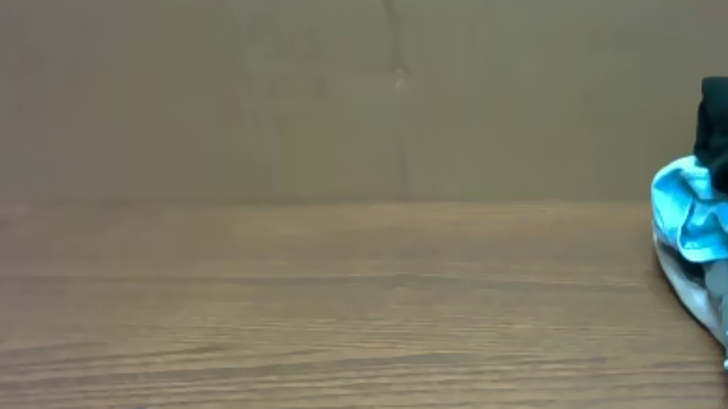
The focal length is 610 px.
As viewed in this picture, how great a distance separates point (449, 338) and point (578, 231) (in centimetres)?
19.5

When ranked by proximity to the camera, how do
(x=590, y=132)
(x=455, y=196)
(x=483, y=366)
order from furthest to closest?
(x=455, y=196), (x=590, y=132), (x=483, y=366)

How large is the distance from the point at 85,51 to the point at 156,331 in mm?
324

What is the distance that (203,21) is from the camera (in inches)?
23.95

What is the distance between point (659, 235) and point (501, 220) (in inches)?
6.88

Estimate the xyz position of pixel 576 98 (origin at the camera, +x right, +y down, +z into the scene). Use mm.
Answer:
(204, -101, 561)

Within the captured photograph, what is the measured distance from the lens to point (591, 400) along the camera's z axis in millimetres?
345

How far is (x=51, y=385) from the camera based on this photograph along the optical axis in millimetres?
431

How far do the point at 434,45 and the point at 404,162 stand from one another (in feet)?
0.408

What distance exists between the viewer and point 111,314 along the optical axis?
1.660 feet

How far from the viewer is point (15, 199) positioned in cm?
76.4

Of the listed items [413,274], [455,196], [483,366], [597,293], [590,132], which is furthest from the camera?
[455,196]

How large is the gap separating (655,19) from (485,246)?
10.02 inches

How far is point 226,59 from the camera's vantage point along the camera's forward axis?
621 millimetres

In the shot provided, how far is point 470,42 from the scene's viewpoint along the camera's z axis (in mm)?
562

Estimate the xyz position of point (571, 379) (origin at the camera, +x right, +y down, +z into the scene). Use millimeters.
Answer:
(129, 110, 363)

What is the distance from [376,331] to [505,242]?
0.163 metres

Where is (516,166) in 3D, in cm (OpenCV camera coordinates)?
(15.6, -3.9, 60.6)

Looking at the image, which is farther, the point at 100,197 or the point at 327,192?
the point at 100,197

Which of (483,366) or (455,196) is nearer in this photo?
(483,366)

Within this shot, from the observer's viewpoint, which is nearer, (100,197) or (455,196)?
(455,196)

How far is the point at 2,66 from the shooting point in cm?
67.9

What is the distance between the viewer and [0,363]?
46.2 cm
